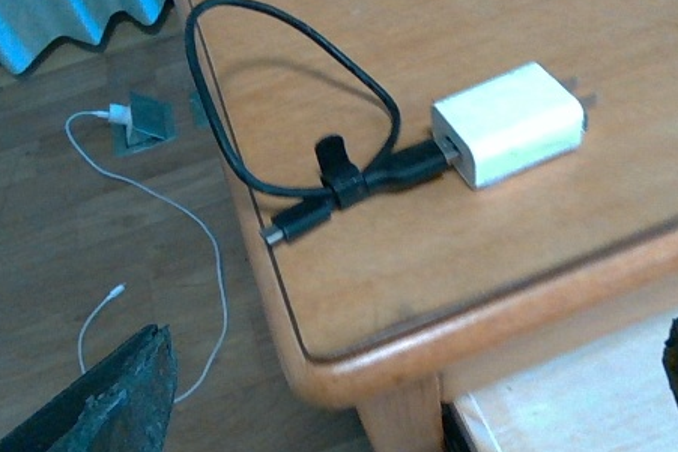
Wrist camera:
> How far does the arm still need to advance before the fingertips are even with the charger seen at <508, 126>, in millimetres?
Looks like 140 millimetres.
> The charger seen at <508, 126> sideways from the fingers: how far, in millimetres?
My estimate is 52 millimetres right.
